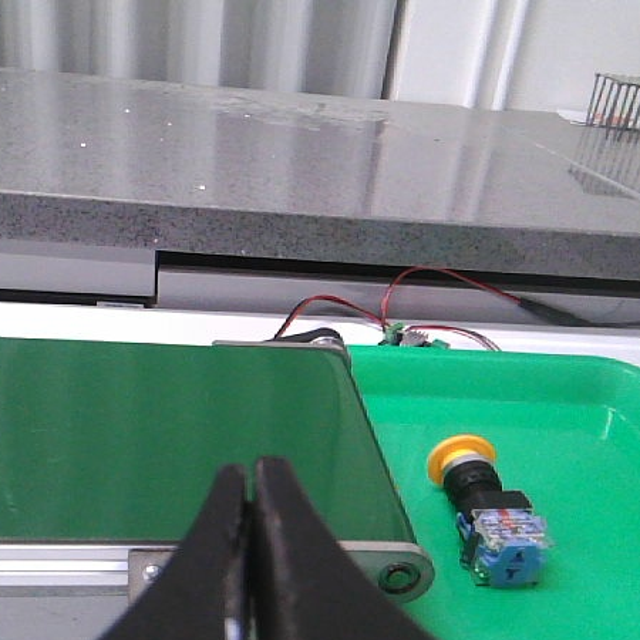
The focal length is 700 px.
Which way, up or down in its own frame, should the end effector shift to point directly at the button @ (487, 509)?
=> down
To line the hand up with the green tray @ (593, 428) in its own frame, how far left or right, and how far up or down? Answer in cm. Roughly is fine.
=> right: 22 cm, down: 16 cm
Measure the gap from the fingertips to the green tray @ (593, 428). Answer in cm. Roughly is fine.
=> 42 cm
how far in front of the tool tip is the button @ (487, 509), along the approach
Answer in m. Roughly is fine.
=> 0.19 m
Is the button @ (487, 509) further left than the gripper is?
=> nope
